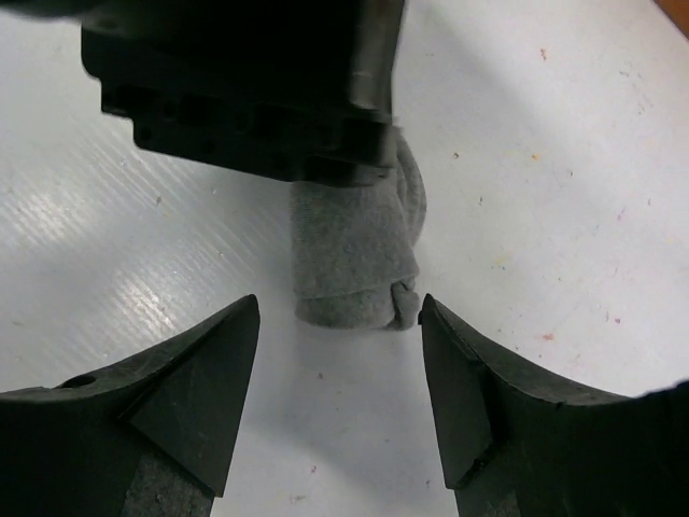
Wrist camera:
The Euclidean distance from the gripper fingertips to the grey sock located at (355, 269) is 1.9 centimeters.
